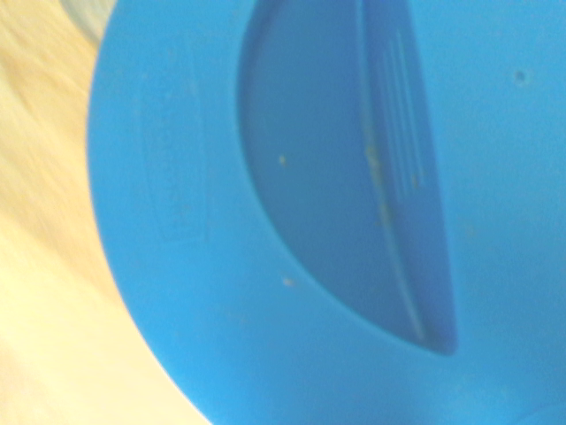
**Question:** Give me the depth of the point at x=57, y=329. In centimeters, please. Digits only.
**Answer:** 31.9

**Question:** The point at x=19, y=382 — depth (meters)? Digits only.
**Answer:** 0.321

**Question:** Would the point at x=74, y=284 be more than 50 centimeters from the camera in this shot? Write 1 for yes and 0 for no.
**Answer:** 0

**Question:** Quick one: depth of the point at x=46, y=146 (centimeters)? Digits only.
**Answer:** 29.4

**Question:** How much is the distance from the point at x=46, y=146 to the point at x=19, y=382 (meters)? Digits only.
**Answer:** 0.143

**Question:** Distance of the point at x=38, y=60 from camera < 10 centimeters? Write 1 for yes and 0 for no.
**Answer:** 0

